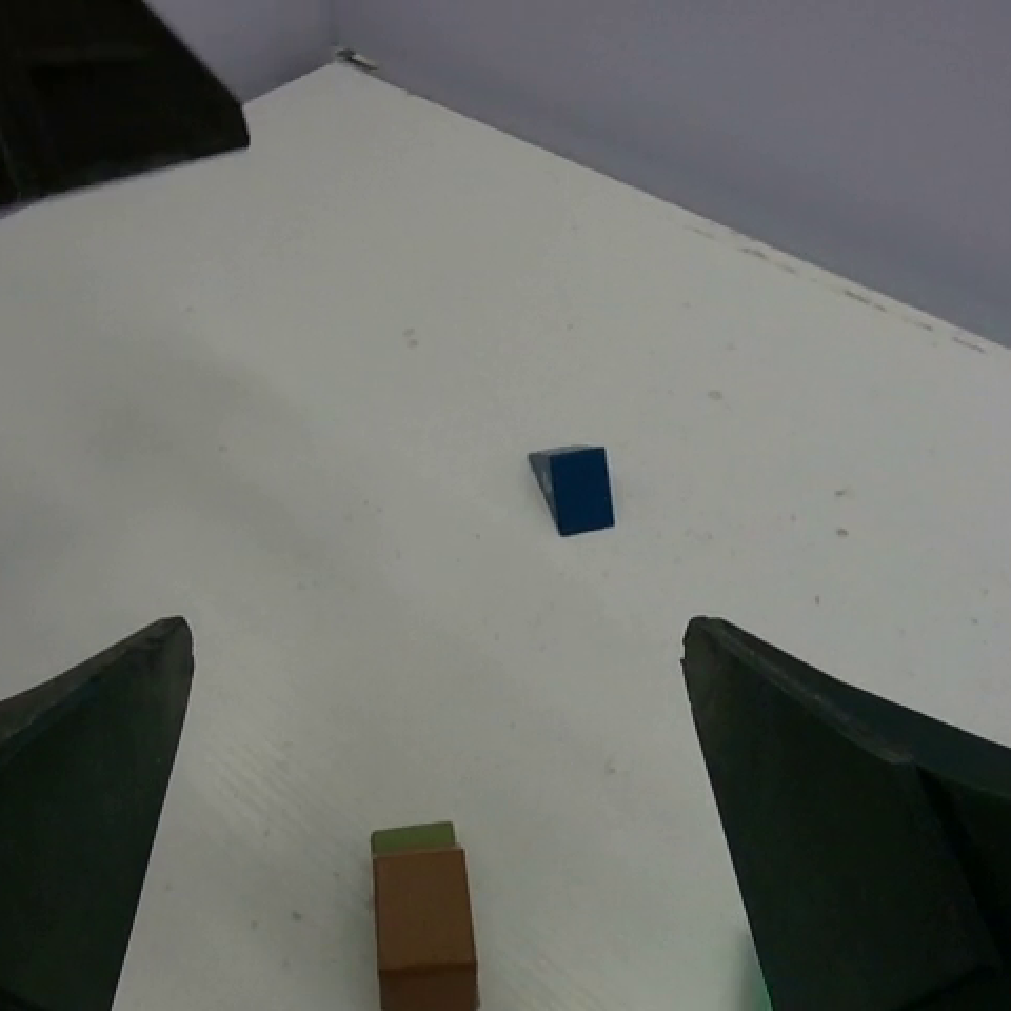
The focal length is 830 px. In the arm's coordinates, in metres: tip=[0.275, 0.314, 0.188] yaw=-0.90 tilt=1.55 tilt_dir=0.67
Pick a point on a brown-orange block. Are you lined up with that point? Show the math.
Brown-orange block: at (424, 910)
Spot straight below the gripper: (443, 863)
Error right in the picture ≈ -0.005 m
Error up in the picture ≈ -0.015 m
Picture right, in the arm's axes = (cos(yaw), sin(yaw)) = (cos(-0.90), sin(-0.90)) = (0.622, -0.783)
Picture up, in the arm's axes = (-sin(yaw), cos(yaw)) = (0.783, 0.622)
Move = error right × picture right + error up × picture up = -0.005 × (0.622, -0.783) + (-0.015) × (0.783, 0.622) = (-0.015, -0.005) m
Target = tip + move = (0.275, 0.314) + (-0.015, -0.005) = (0.260, 0.309) m
Length of the move = √((-0.015)² + (-0.005)²) = 0.016 m
Lined up (within 0.02 m)? 0.016 < 0.02, so yes
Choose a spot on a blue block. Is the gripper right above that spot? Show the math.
Blue block: at (573, 472)
Spot straight below the gripper: (443, 863)
Error right in the picture ≈ 0.064 m
Error up in the picture ≈ 0.196 m
Picture right, in the arm's axes = (cos(yaw), sin(yaw)) = (cos(-0.90), sin(-0.90)) = (0.622, -0.783)
Picture up, in the arm's axes = (-sin(yaw), cos(yaw)) = (0.783, 0.622)
Move = error right × picture right + error up × picture up = 0.064 × (0.622, -0.783) + 0.196 × (0.783, 0.622) = (0.193, 0.072) m
Target = tip + move = (0.275, 0.314) + (0.193, 0.072) = (0.468, 0.386) m
Length of the move = √(0.193² + 0.072²) = 0.206 m
Lined up (within 0.02 m)? 0.206 ≥ 0.02, so no
